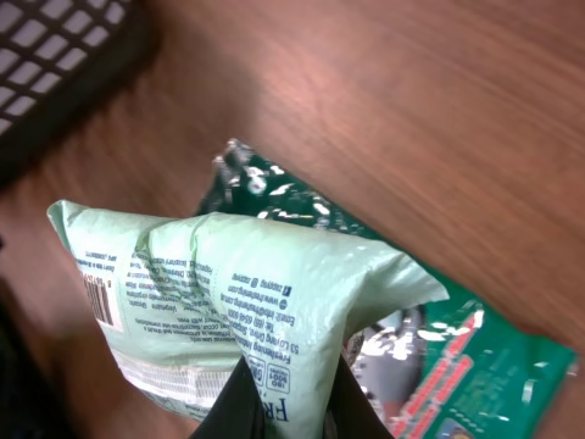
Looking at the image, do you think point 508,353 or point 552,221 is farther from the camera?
point 552,221

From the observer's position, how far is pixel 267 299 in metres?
0.071

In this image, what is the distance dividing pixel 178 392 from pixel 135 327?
22 mm

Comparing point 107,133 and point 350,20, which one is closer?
point 350,20

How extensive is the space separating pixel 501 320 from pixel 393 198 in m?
0.114

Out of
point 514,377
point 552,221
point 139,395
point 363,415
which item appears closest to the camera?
point 363,415

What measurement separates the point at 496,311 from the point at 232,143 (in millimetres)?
249

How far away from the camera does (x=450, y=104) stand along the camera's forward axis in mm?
310

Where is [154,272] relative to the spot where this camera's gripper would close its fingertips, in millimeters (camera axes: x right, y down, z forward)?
(-34, -22, 0)

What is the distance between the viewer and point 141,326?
3.97 inches

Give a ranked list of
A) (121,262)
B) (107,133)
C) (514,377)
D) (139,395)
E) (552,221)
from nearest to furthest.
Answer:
(121,262) < (514,377) < (552,221) < (139,395) < (107,133)

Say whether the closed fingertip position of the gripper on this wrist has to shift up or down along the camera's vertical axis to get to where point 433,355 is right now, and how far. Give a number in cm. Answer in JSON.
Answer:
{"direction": "down", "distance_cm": 5.7}

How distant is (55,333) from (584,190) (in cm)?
47.2

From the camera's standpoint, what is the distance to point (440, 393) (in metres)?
0.257

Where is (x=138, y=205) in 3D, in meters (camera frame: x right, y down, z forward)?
(-0.151, -0.014, 0.387)

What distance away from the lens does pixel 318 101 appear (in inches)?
13.66

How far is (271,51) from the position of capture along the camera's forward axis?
37.3cm

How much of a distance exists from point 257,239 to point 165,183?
325 millimetres

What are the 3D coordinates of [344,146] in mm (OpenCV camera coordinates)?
(43, -61, 331)

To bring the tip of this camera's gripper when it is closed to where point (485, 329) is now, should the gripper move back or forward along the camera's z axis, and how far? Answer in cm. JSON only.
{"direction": "forward", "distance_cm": 16.2}

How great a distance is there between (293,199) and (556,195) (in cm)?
19.0

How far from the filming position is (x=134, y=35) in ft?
1.330

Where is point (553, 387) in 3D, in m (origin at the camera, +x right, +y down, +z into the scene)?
(0.160, 0.103, 0.239)

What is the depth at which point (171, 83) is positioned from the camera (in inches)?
15.90

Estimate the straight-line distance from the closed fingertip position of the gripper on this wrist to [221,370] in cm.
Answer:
1.9

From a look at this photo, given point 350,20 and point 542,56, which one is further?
point 350,20

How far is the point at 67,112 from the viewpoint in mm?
439
